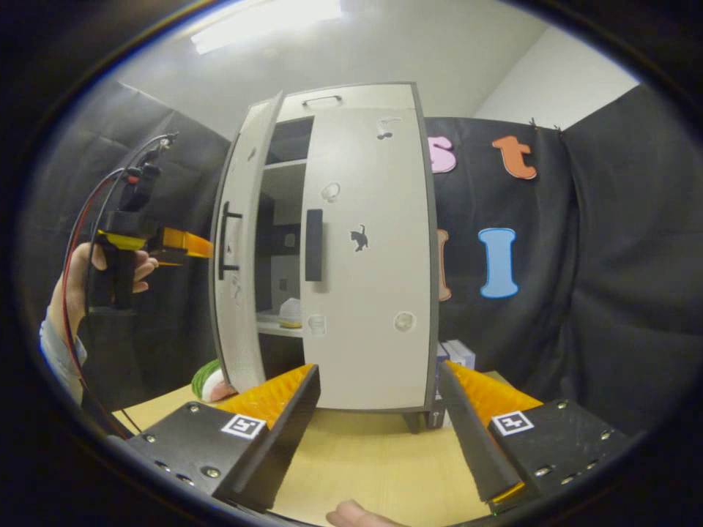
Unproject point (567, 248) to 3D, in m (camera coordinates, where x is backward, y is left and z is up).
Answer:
(-0.697, -0.928, 0.084)

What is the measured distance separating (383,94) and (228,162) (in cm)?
46.6

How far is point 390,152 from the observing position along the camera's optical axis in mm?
458

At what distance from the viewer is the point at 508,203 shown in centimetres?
79.3

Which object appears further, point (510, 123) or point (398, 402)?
point (510, 123)

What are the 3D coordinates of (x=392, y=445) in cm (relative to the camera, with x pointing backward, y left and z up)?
(-37.8, -7.7, -47.4)

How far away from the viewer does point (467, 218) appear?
852mm

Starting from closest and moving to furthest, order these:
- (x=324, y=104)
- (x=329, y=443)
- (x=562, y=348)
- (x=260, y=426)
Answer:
(x=260, y=426)
(x=329, y=443)
(x=324, y=104)
(x=562, y=348)

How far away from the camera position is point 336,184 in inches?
18.60

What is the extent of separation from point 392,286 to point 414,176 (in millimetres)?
260

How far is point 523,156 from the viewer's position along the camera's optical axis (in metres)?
0.751

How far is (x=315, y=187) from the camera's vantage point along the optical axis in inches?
18.92

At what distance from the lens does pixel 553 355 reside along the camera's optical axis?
73.3cm

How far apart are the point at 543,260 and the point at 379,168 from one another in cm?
81.7

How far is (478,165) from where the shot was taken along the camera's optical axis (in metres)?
0.831

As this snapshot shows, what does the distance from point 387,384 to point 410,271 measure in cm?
26.8

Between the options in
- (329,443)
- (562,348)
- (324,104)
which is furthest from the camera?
(562,348)

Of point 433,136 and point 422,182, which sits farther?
point 433,136

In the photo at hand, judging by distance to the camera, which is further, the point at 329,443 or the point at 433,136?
the point at 433,136

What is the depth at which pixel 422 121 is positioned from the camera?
1.495 feet

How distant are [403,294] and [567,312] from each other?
0.952 meters

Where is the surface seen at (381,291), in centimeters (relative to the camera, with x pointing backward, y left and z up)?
(-43.7, -5.6, -6.1)

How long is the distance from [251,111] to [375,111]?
0.379 m
